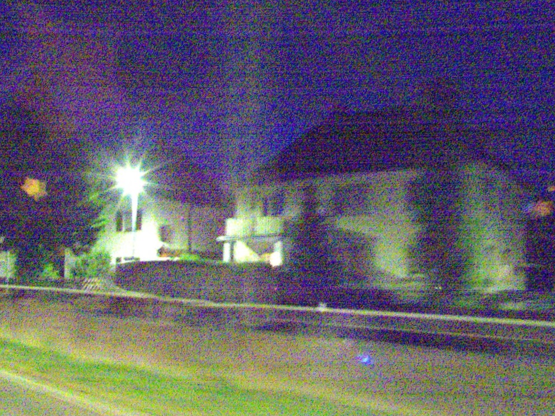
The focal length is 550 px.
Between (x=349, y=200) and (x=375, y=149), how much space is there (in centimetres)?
294

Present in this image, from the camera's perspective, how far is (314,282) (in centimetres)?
2298

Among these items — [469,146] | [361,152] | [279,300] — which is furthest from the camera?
[361,152]

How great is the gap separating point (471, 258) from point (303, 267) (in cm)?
1037

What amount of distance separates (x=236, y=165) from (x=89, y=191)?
15.0 m

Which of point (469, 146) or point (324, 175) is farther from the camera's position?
point (324, 175)

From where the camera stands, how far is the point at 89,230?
66.8 ft

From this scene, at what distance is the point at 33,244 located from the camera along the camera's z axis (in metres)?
18.9

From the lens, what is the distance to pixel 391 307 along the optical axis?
13.7m

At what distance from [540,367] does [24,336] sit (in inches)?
418

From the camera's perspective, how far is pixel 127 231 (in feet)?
114

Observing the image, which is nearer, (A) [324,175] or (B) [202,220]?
(A) [324,175]

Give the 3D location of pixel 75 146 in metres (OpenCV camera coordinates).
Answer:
(-7.44, -2.21, 19.99)

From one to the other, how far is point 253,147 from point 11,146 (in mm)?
14949

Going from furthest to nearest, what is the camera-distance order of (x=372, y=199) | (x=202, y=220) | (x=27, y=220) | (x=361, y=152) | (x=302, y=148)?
1. (x=202, y=220)
2. (x=302, y=148)
3. (x=361, y=152)
4. (x=372, y=199)
5. (x=27, y=220)

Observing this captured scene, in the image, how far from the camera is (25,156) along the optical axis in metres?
19.0

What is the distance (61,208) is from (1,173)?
2.48m

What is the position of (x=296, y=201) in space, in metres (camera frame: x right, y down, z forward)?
(0.91, -0.27, 27.54)

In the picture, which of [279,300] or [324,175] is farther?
[324,175]

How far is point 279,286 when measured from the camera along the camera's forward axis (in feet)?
47.0

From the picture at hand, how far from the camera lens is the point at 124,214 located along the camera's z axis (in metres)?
34.8

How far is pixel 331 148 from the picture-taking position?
2921cm

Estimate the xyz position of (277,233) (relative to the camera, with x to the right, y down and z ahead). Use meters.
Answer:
(0.00, 1.20, 26.01)
